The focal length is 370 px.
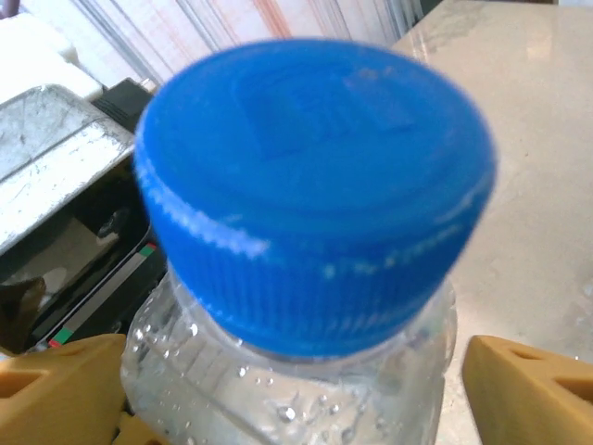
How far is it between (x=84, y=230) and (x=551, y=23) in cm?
68.2

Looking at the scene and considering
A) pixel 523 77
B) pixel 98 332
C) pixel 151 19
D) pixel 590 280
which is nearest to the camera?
pixel 98 332

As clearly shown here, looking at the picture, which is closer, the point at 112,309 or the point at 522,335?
the point at 112,309

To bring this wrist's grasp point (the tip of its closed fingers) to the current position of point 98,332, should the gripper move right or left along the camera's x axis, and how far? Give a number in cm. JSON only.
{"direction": "left", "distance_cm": 5.9}

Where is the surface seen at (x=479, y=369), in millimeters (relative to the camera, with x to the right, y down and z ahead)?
(44, 36, 87)

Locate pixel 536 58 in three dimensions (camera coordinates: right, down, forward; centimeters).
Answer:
(33.9, -22.6, 50.7)

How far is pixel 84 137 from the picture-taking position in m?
0.07

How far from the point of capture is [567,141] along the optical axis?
41.5cm

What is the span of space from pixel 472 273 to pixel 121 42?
565mm

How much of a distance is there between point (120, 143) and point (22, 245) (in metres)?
0.03

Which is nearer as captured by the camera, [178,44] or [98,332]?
[98,332]

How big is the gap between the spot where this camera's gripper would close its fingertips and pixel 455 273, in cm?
34.5

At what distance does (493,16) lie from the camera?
1.972ft

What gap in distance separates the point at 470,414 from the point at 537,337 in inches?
3.60

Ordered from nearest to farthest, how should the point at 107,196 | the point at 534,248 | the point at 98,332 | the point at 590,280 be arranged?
the point at 107,196
the point at 98,332
the point at 590,280
the point at 534,248

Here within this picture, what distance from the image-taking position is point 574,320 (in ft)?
1.04

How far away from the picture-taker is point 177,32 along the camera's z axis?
1.845 ft

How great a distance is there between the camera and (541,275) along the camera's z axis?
0.35 m

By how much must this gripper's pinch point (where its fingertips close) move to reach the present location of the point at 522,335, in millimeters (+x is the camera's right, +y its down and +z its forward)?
(208, 71, 237)

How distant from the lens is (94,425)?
3.13 inches

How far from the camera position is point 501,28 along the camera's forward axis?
0.57 meters

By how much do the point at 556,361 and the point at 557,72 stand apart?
1.786 ft

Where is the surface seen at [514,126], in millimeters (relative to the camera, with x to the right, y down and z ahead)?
(280, -119, 460)

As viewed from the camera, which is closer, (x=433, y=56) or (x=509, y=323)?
(x=509, y=323)

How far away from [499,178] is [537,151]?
0.175 ft

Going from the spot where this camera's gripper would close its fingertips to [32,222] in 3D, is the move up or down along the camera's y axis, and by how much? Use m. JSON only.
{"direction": "up", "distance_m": 0.033}

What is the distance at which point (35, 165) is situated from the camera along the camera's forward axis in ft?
0.21
